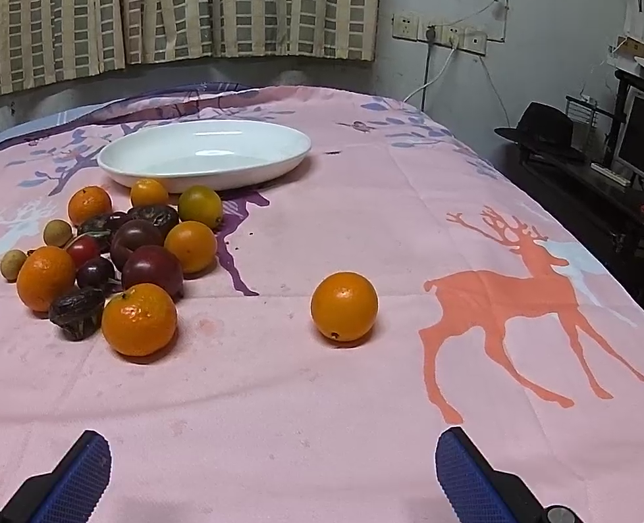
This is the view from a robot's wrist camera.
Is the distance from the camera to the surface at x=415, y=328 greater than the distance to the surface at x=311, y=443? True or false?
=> True
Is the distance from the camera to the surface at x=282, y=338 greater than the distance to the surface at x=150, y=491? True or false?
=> True
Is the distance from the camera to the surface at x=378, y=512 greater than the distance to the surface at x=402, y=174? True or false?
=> False
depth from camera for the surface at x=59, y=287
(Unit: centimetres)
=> 22.0
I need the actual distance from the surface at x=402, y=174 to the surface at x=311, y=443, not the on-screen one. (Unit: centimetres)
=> 37.1
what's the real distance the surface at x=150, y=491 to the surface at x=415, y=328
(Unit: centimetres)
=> 17.1
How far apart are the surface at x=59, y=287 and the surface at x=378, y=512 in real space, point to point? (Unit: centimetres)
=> 22.5
